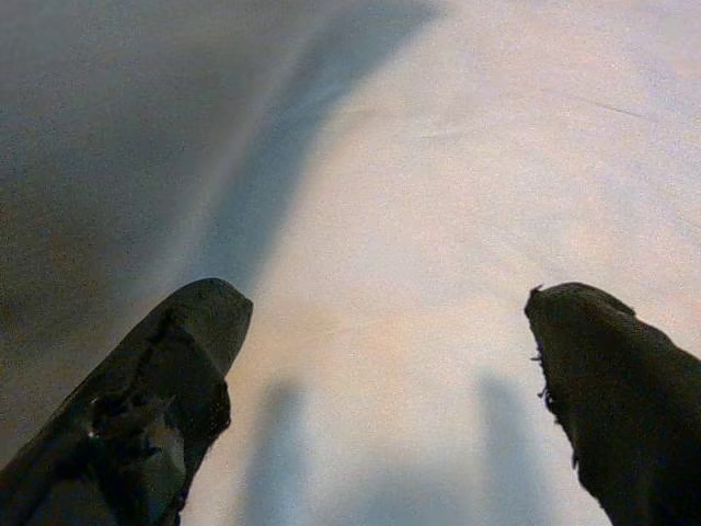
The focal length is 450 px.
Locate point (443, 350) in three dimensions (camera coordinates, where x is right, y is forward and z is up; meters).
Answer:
(0.035, 0.170, -0.034)

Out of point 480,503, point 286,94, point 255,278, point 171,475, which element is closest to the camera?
point 171,475

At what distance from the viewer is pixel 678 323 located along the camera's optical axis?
18.1 centimetres

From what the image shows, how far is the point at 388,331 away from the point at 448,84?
0.151 metres

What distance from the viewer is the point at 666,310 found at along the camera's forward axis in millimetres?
183

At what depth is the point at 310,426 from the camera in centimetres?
15.4

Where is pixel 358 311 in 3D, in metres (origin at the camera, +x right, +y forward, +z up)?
(0.003, 0.176, -0.020)

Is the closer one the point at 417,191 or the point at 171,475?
the point at 171,475

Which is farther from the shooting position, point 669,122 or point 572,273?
point 669,122

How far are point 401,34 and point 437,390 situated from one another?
21.0 centimetres

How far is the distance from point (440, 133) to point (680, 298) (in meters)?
0.129

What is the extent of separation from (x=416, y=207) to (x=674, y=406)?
0.487ft

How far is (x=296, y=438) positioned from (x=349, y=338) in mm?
41

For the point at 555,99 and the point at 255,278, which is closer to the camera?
the point at 255,278

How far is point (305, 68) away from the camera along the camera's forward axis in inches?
9.57

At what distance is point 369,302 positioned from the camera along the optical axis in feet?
0.583

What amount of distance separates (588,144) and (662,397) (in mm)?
202

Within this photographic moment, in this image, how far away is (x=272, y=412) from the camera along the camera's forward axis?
155mm

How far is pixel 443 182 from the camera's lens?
0.692 feet

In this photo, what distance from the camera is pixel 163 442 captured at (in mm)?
64

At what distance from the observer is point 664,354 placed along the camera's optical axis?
0.068 meters

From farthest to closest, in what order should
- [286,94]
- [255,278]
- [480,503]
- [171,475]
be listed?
[286,94]
[255,278]
[480,503]
[171,475]

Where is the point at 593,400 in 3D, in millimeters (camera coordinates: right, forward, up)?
(42, 78, -25)
